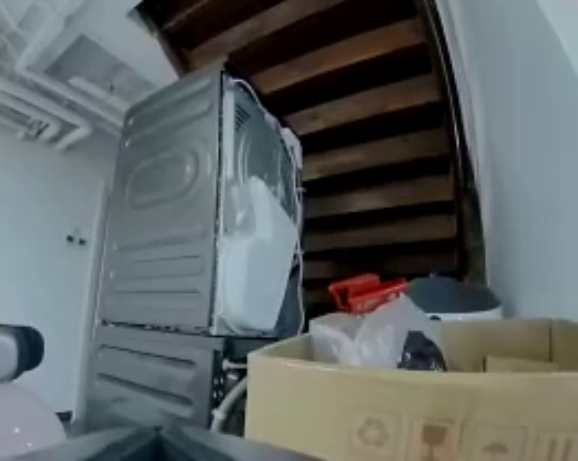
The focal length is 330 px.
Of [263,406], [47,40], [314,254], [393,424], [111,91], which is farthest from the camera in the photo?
[314,254]

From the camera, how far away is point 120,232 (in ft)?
3.164

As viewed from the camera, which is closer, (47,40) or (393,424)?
(393,424)

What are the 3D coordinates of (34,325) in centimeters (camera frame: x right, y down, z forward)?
(-169.3, 64.7, 175.1)

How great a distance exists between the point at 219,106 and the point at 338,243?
1.496 meters

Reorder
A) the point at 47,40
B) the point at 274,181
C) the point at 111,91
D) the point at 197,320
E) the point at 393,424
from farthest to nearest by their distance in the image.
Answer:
the point at 111,91 → the point at 47,40 → the point at 274,181 → the point at 197,320 → the point at 393,424

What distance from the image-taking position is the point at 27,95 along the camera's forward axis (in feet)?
5.262

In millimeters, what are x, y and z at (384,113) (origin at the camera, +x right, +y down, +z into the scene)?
(474, -554, 1648)

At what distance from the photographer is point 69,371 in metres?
1.932

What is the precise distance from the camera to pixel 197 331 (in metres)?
0.759

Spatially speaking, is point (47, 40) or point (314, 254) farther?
point (314, 254)

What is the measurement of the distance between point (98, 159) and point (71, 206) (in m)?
0.510

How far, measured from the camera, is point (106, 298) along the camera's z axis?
36.12 inches

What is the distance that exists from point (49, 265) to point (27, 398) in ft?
7.937

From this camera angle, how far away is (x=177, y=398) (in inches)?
28.34

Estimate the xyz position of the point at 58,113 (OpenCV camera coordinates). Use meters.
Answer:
(-1.460, -0.833, 1.802)

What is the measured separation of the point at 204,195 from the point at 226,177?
0.077m

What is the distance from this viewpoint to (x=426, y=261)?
7.259 feet

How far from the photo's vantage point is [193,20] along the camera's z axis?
58.82 inches

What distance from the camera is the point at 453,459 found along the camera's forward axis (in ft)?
0.918

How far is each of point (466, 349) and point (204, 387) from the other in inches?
23.80

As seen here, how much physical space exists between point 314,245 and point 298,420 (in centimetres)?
196.7

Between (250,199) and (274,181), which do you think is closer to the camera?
(250,199)
